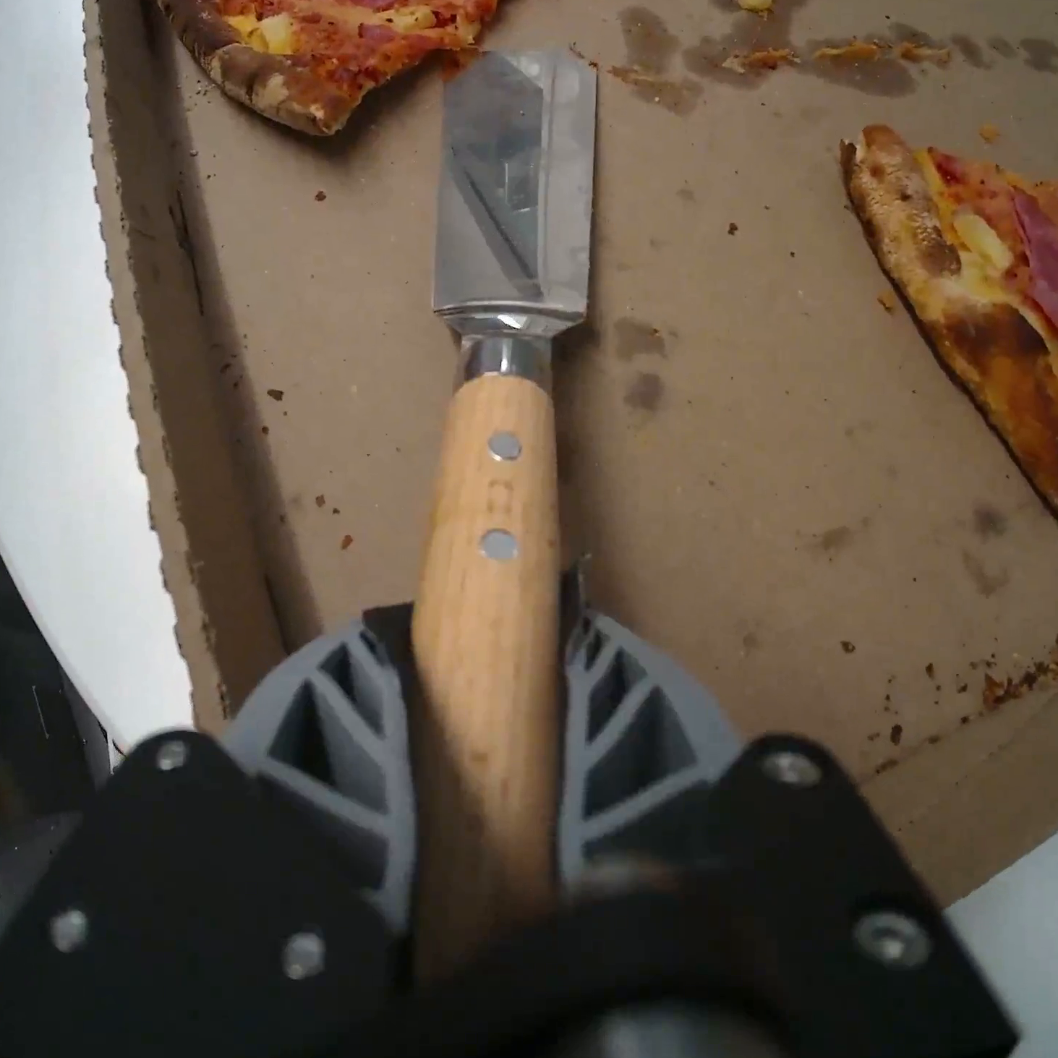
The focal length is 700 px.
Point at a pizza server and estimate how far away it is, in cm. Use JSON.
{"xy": [510, 286], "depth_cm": 18.3}
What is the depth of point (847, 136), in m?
0.237
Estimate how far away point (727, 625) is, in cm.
16.7
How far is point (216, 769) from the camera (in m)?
0.071
